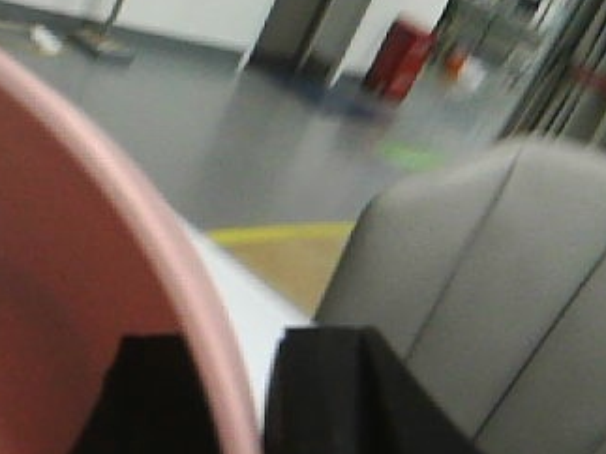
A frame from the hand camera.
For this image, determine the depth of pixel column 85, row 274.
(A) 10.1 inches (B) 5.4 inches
B
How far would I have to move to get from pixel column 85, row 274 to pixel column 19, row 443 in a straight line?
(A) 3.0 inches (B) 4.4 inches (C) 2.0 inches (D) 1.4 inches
D
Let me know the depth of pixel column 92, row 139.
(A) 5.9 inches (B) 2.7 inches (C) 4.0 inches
C
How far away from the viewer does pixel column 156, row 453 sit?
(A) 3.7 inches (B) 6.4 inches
A
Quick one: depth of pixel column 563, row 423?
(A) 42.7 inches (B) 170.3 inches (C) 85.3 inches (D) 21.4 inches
A
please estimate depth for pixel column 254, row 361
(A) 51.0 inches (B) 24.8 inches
B
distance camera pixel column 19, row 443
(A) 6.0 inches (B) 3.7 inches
A
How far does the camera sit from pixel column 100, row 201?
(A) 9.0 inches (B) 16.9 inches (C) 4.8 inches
C
